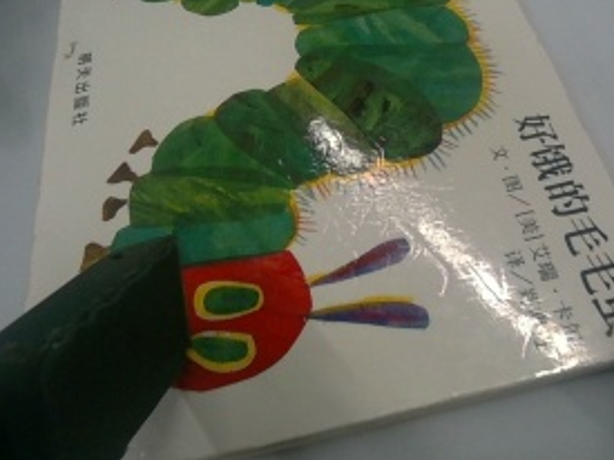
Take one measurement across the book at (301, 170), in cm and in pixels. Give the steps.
True size ≈ 11.5 cm
Endpoints: (36, 235), (570, 106)
Size in the image = √((570 − 36)² + (235 − 106)²) = 549 px
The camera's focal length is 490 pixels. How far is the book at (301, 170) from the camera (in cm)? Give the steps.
Depth = focal length × true size / size in the image = 490 × 11.5 / 549 = 10.3 cm
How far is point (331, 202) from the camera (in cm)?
9.6
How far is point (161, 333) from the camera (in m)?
0.076
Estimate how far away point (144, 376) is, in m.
0.072
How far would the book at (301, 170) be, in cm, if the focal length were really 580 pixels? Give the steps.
Depth = focal length × true size / size in the image = 580 × 11.5 / 549 = 12.1 cm
